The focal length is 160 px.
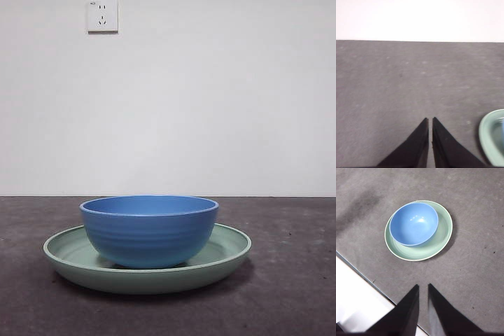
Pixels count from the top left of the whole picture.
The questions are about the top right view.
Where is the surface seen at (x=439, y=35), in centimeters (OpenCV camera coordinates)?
(9.3, -22.8, 74.4)

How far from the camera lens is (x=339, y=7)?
613 mm

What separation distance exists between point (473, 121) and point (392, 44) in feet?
1.580

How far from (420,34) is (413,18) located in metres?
0.077

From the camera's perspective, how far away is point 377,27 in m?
0.678

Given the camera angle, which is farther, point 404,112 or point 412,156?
point 404,112

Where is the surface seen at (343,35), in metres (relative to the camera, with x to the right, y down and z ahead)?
(-0.313, -0.199, 0.679)

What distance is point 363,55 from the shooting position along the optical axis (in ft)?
1.966

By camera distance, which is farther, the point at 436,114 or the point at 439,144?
the point at 436,114

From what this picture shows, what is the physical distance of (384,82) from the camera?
0.481 m

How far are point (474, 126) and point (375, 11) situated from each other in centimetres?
56.0

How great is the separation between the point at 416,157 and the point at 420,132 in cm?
2.4

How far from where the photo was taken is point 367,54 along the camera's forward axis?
609mm

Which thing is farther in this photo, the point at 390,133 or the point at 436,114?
the point at 436,114

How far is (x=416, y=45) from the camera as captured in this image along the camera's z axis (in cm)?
71.0

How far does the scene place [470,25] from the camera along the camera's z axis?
28.97 inches

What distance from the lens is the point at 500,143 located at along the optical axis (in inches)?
13.13
